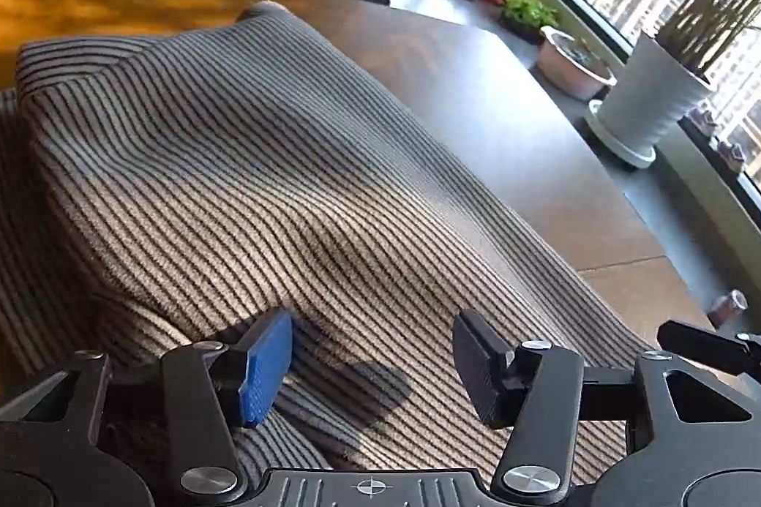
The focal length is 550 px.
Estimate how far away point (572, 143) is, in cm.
41.7
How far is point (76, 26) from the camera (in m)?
0.264
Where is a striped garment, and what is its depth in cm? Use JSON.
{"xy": [154, 192], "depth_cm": 14.8}
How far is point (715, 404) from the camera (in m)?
0.075
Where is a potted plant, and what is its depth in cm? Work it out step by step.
Pixel: (523, 11)
Endpoints: (502, 3), (547, 26)
Span in pixels = √((547 − 502)² + (26 − 3)²) = 51 px
Physical span ≈ 22.6 cm
Depth = focal length × physical span ÷ span in pixels = 550 × 22.6 ÷ 51 = 243.7 cm
